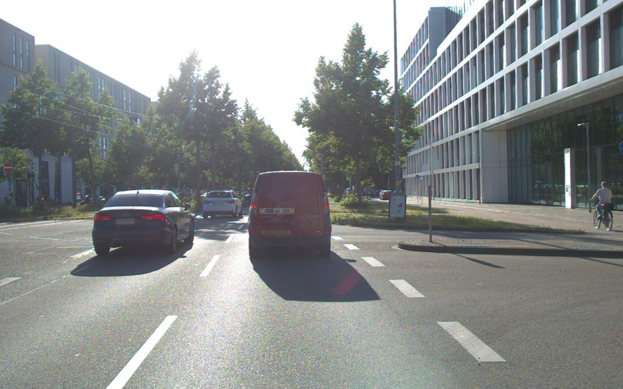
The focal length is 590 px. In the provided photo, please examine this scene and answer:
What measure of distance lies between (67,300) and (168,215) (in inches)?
195

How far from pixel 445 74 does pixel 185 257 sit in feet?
198

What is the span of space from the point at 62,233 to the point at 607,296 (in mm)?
17640

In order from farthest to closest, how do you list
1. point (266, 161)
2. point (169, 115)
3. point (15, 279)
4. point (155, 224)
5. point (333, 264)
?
1. point (266, 161)
2. point (169, 115)
3. point (155, 224)
4. point (333, 264)
5. point (15, 279)

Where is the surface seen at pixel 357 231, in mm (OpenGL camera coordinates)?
(1575, -1222, -20305)

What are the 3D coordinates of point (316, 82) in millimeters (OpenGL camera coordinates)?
(375, 7378, -40646)

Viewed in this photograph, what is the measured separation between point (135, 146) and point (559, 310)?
5720 cm

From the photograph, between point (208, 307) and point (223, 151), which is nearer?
point (208, 307)

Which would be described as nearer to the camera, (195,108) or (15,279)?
(15,279)

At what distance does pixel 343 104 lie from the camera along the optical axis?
4066cm

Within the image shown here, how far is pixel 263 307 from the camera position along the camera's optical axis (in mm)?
7518

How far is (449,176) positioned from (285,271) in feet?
197

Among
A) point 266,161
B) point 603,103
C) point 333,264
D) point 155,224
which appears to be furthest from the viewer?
point 266,161

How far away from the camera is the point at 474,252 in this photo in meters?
13.1

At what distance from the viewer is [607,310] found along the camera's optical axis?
23.5ft

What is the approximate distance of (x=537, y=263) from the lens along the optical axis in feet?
37.0

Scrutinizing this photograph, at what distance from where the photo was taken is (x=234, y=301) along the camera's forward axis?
7.80 m

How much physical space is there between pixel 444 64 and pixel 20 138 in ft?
160

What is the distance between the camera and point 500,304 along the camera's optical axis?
7554mm

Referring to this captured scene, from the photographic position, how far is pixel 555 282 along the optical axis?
9.12 meters

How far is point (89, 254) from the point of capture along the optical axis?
41.2 ft

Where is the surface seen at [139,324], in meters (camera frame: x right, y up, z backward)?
(-1.92, -1.38, -6.61)

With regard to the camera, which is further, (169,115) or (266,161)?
(266,161)
